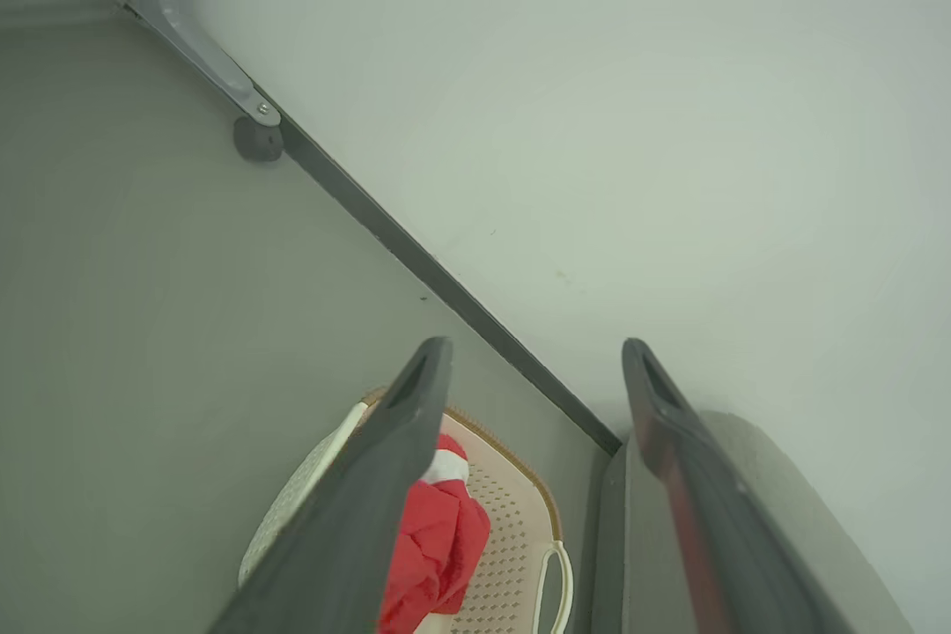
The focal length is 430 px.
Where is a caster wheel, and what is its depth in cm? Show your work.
Pixel: (259, 142)
Opposite edges: (233, 139), (282, 139)
Span in pixels = 282 - 233 = 49 px
True span ~ 6.5 cm
Depth = focal length * true span / span in pixels = 430 * 6.5 / 49 = 57.0 cm
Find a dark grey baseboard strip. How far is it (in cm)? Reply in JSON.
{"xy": [302, 148], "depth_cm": 62.0}
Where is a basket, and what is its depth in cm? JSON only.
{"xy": [501, 606], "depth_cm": 48.6}
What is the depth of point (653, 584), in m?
0.58
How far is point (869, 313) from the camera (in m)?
0.61
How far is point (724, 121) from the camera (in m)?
0.51
